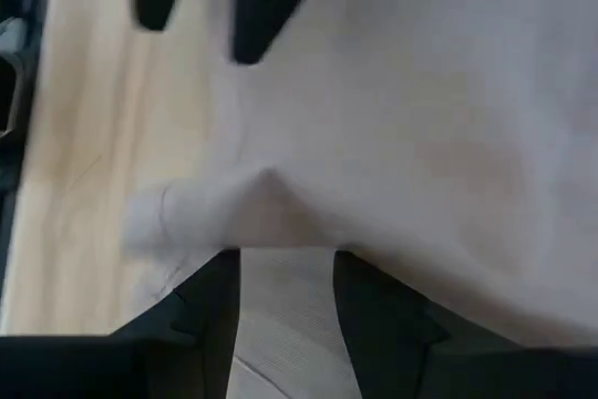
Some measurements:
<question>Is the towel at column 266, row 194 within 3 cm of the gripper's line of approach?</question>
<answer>Yes</answer>
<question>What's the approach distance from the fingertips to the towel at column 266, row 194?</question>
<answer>Approx. 1.8 cm</answer>
